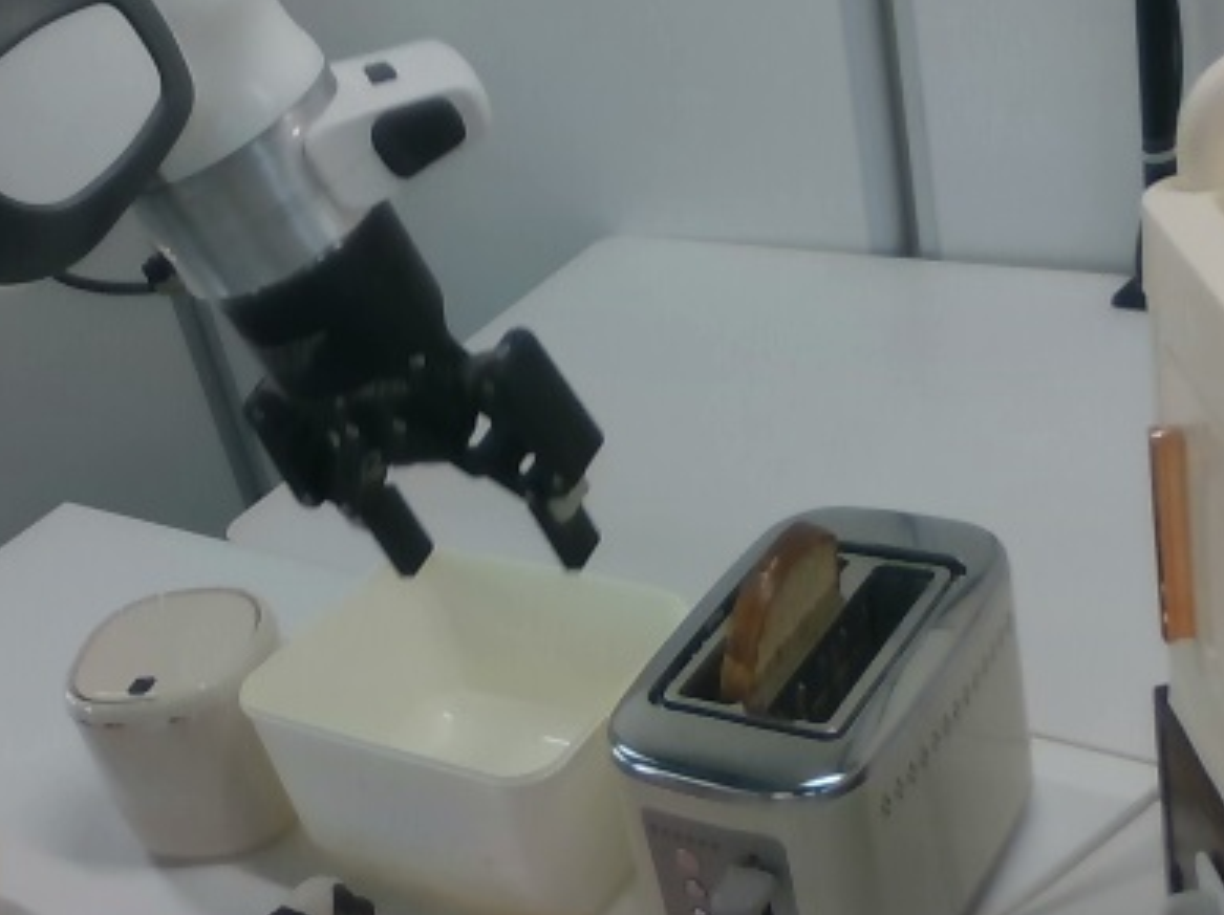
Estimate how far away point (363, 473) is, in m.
0.78
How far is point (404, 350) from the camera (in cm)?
70.7
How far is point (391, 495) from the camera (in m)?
0.81
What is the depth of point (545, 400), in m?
0.71
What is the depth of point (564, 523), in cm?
75.2
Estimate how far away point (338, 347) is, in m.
0.70
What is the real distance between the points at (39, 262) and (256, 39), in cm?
11.3
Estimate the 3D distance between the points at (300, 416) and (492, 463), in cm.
9.7
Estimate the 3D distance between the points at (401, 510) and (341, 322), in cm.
14.1
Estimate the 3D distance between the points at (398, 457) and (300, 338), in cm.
8.3
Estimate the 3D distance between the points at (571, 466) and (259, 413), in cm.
14.1
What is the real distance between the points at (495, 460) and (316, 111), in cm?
15.0
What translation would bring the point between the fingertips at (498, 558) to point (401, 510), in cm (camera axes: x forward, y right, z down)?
1.7, -4.2, -2.1
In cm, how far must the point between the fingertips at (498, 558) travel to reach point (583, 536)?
5.8
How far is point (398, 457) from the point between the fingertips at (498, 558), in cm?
6.8
